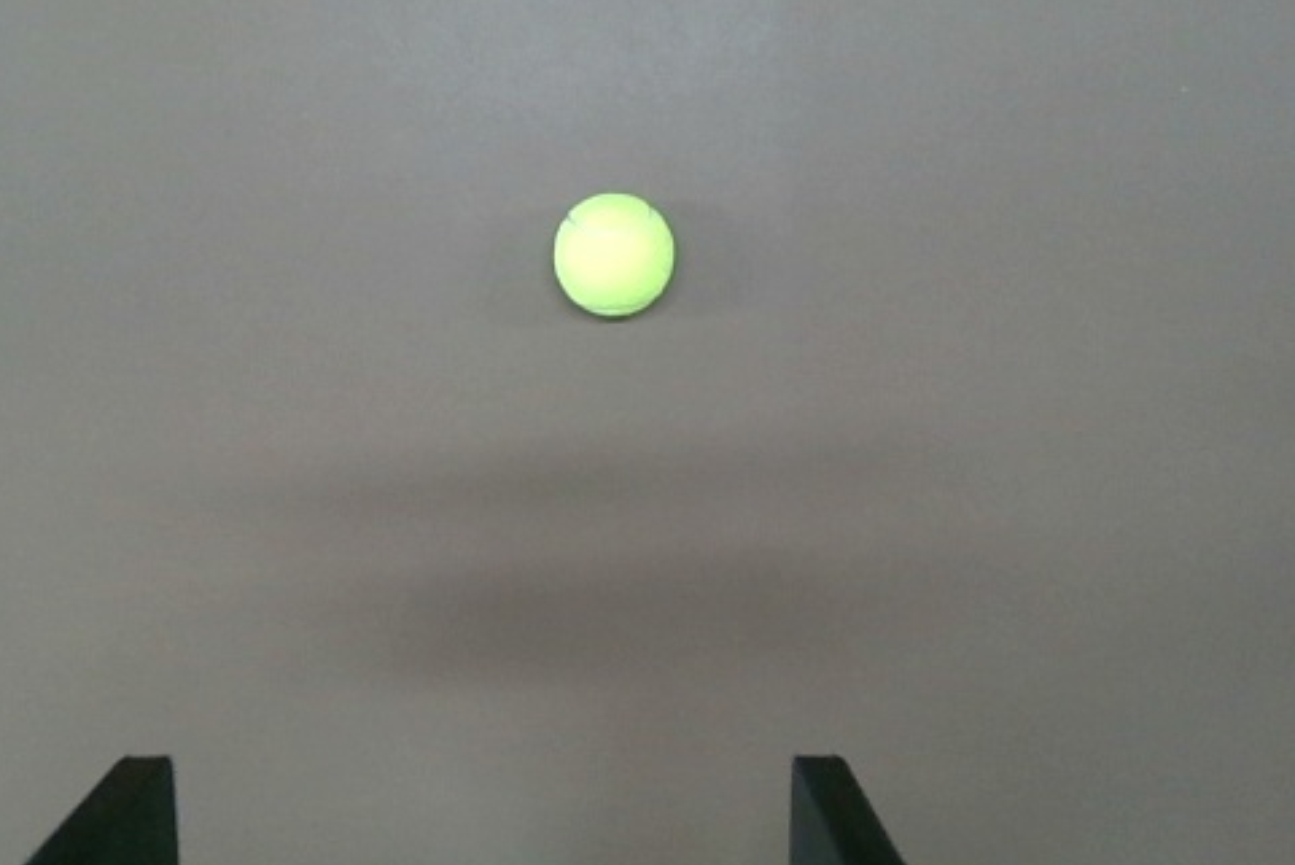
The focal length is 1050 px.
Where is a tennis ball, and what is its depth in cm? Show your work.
Pixel: (612, 238)
Opposite edges: (615, 195), (615, 316)
Size in the image = 316 − 195 = 121 px
Real size ≈ 6.6 cm
Depth = focal length × real size ÷ size in the image = 1050 × 6.6 ÷ 121 = 57.3 cm
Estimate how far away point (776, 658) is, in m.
0.620
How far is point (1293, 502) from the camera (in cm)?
59.5
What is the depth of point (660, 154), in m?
0.583
